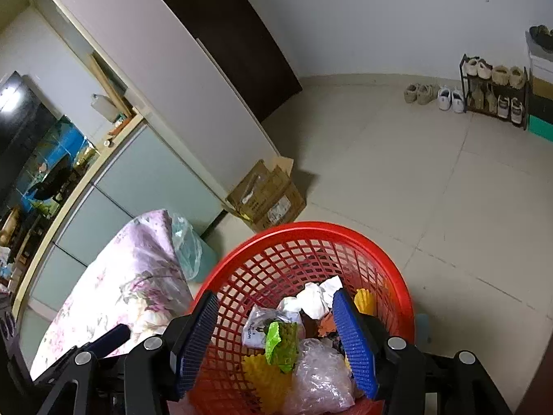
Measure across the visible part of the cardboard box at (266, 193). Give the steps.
Actual size ≈ 29.9 cm
Opposite edges: (230, 204), (294, 185)
Apparent size = sqrt((294 - 230)^2 + (204 - 185)^2) = 67 px
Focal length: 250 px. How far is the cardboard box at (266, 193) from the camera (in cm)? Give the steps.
Depth = focal length * actual size / apparent size = 250 * 29.9 / 67 = 111.6 cm
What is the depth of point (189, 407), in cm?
17.3
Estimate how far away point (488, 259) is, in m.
0.636
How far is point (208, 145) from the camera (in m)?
0.965
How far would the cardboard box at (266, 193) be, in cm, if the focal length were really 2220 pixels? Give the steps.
Depth = focal length * actual size / apparent size = 2220 * 29.9 / 67 = 990.7 cm
